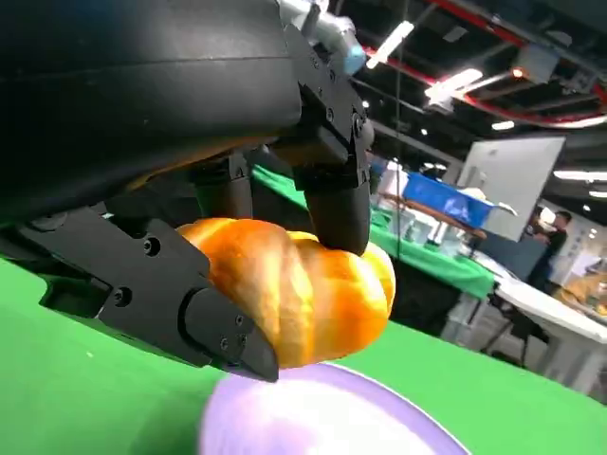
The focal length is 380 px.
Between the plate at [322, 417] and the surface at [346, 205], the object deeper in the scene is the plate at [322, 417].
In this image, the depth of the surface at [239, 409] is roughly 23.6 cm.
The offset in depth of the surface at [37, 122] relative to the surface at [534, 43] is -390.5 cm.
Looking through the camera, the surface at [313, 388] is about 28.9 cm away.
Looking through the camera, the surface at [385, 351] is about 44.4 cm away.
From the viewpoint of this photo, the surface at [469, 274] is 91.7 cm away.
